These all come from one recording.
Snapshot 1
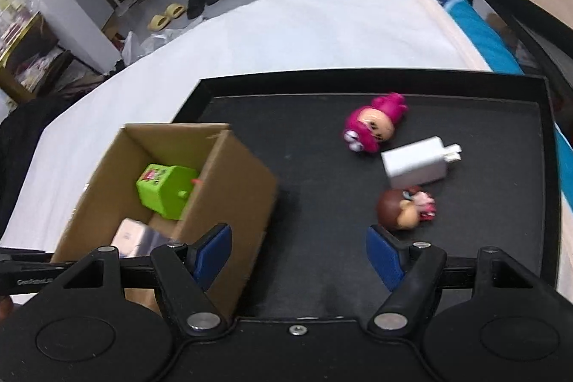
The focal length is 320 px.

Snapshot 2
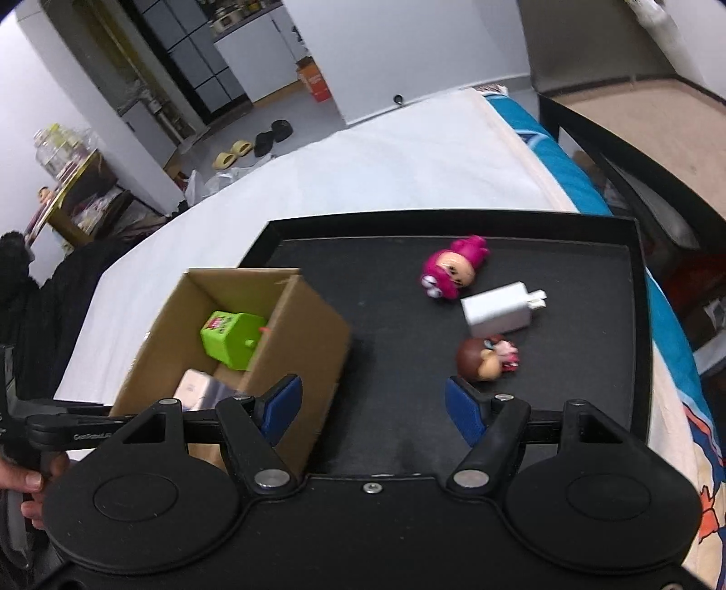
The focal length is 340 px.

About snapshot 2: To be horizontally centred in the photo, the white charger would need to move left.
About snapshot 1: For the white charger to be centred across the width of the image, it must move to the left.
